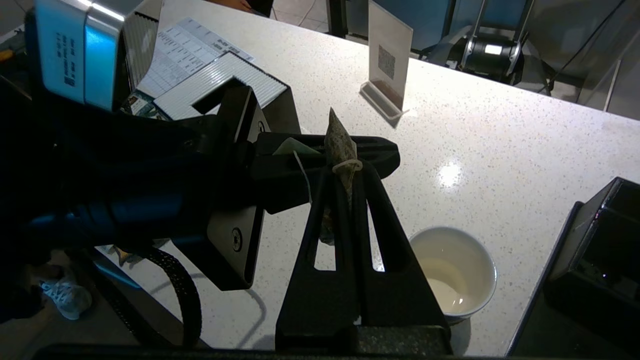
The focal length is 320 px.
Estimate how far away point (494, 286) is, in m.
0.289
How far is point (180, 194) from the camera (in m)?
0.149
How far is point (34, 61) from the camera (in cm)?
11.9
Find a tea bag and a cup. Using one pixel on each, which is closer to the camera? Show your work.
Tea bag: at (341, 149), depth: about 13.6 cm
Cup: at (452, 255), depth: about 32.4 cm
Depths: 13.6 < 32.4
Closer to the camera: tea bag
